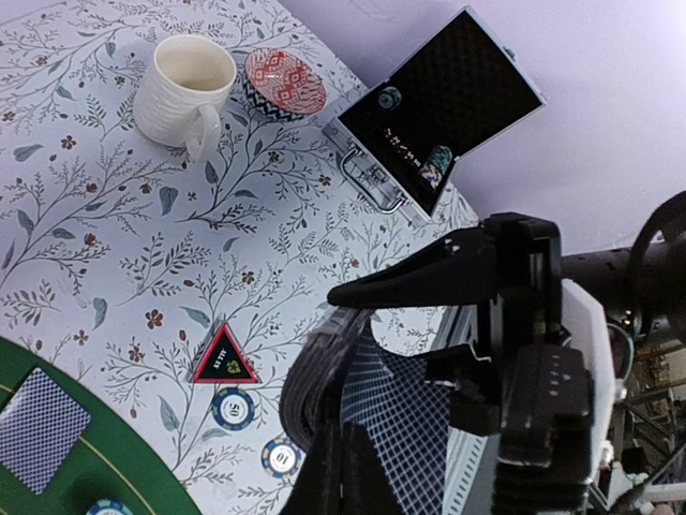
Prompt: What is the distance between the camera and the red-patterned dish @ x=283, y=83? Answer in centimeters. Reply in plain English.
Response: 46.7 centimeters, roughly.

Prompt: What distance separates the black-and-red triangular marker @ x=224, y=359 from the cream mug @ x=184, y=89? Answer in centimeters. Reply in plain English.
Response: Estimated: 24.8 centimeters.

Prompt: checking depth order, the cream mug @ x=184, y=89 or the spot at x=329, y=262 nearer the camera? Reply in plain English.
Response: The cream mug @ x=184, y=89 is closer.

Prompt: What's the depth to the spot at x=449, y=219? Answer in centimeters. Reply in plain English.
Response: Its depth is about 61.6 centimeters.

